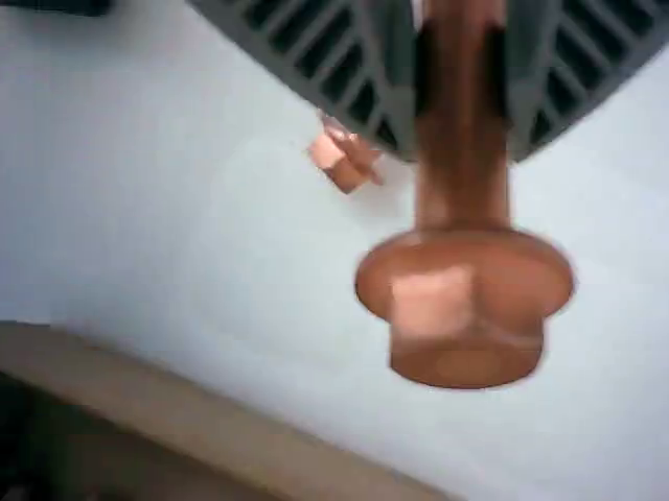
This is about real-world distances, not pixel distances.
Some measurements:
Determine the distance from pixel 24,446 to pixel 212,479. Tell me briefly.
About 3.6 inches, straight-line.
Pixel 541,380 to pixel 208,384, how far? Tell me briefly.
Close to 7.3 inches.
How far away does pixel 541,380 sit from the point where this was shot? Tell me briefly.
Close to 10.6 inches.
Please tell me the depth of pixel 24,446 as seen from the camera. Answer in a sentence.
It's about 8.9 inches away.
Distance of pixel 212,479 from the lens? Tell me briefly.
Approximately 9.5 inches.
